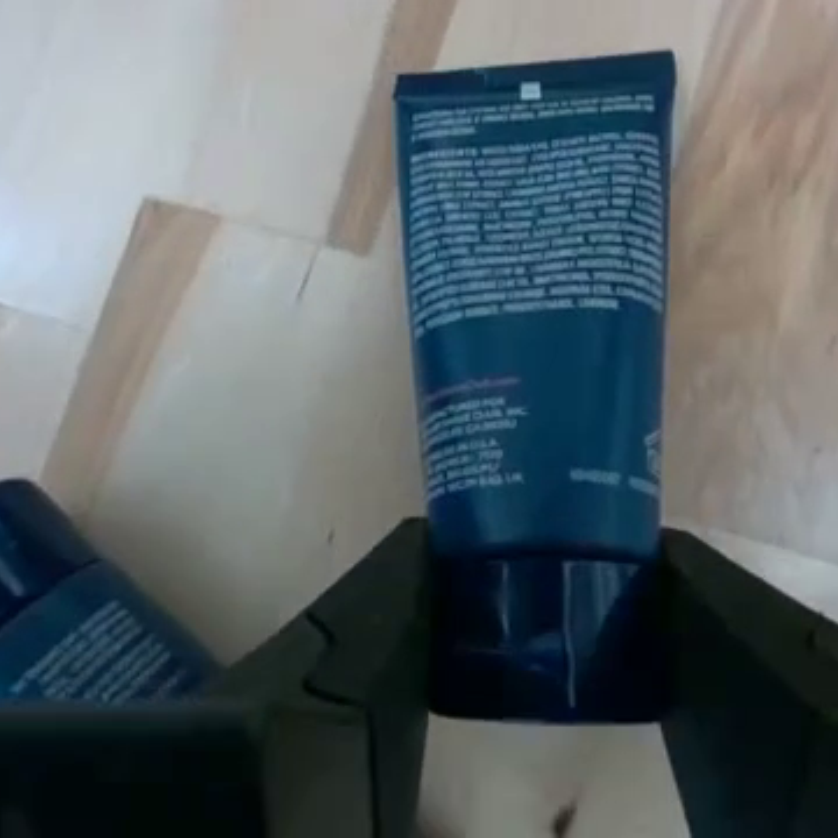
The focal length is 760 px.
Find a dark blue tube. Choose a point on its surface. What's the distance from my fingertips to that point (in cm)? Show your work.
Where the fingertips would meet: pixel (539, 550), depth ~ 10.9 cm
Dark blue tube: pixel (536, 348), depth ~ 9.7 cm
Forward = object depth - fingertip depth = 9.7 - 10.9 = -1.2 cm
Right of the fingertips ~ -0.1 cm
Down from the fingertips ~ -2.8 cm
Distance = sqrt(forward**2 + right**2 + down**2) = sqrt((-1.2)**2 + (-0.1)**2 + (-2.8)**2) = 3.0 cm
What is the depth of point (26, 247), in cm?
13.5
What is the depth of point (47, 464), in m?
0.13
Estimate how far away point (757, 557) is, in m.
0.11
